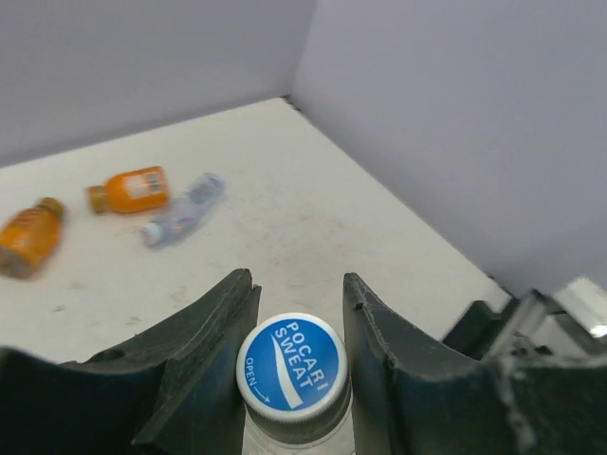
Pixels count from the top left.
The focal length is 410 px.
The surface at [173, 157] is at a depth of 30.8 inches.
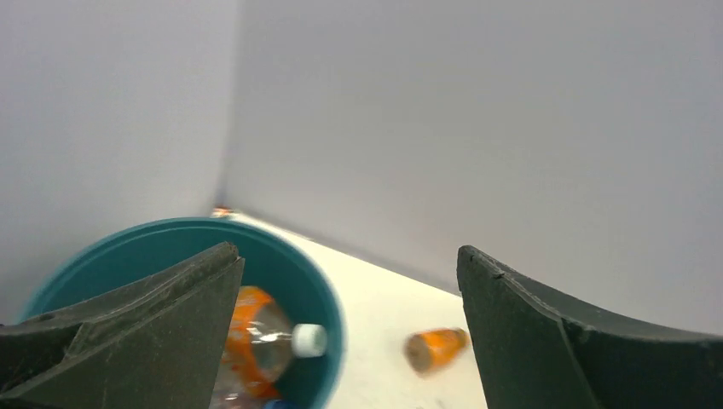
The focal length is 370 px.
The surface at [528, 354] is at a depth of 3.4 inches.
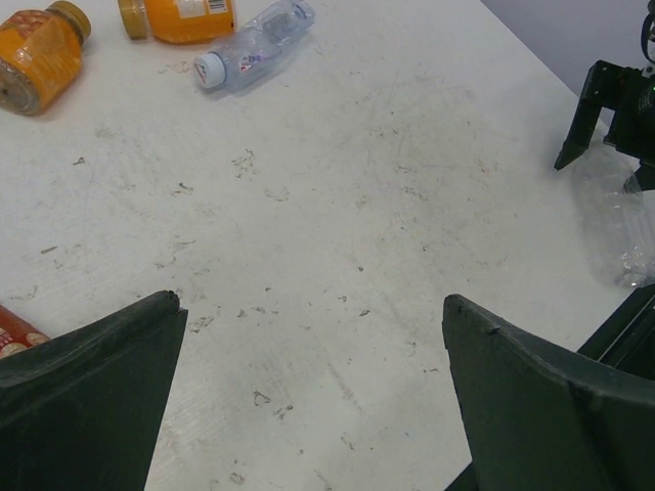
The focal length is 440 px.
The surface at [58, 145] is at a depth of 16.1 inches.
